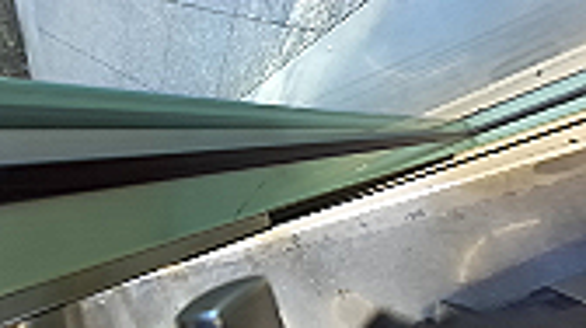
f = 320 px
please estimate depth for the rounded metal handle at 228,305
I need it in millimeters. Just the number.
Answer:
160
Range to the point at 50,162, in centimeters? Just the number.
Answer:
12.7
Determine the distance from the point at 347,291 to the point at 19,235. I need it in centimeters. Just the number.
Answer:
128.3
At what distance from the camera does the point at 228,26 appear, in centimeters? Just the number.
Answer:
108.2
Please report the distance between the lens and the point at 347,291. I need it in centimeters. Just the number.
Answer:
126.5
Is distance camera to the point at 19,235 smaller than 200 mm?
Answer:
Yes
